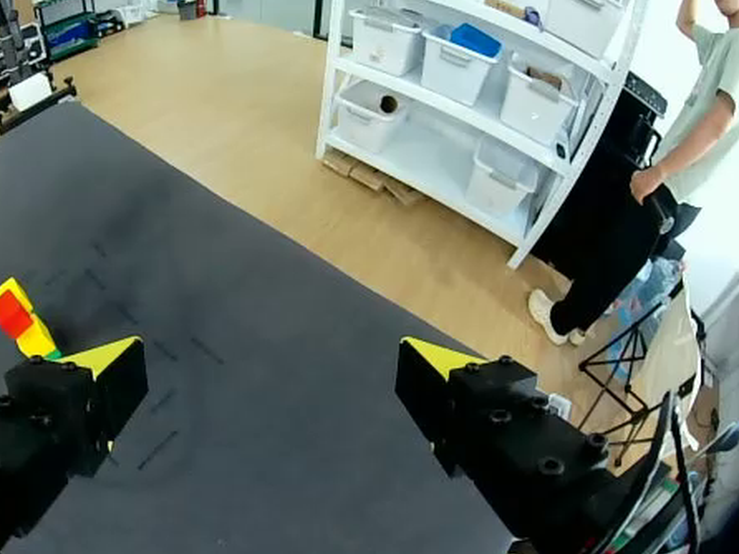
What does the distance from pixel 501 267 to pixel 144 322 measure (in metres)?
1.464

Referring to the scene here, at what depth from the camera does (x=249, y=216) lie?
46.2cm

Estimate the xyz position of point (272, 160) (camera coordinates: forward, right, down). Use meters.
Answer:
(1.615, -0.470, -0.577)

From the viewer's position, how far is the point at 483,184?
139.0 cm

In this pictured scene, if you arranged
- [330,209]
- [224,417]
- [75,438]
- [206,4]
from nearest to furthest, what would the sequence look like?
[75,438] < [224,417] < [330,209] < [206,4]

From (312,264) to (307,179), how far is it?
1.244 meters

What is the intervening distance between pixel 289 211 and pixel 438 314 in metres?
0.748

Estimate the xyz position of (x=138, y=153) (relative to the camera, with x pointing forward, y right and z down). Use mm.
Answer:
(485, -397, -209)

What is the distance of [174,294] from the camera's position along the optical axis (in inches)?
14.49

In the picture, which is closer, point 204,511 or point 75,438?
point 75,438

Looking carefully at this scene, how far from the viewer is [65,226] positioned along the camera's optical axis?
367mm

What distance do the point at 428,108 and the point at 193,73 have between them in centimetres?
172.0

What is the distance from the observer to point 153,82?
6.076ft

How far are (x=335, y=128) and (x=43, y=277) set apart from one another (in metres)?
1.483

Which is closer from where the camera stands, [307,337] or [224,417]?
[224,417]

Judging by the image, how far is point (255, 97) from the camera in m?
1.938

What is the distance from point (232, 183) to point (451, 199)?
0.990 metres

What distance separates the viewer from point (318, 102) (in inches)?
80.05

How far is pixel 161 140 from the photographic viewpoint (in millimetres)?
1535

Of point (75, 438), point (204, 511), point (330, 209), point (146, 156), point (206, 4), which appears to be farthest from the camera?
point (206, 4)

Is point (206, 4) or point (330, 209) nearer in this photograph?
point (330, 209)

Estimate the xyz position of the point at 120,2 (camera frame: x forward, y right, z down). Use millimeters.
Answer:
(2175, -2550, -2957)

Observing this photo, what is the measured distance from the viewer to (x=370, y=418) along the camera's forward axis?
34.9 centimetres
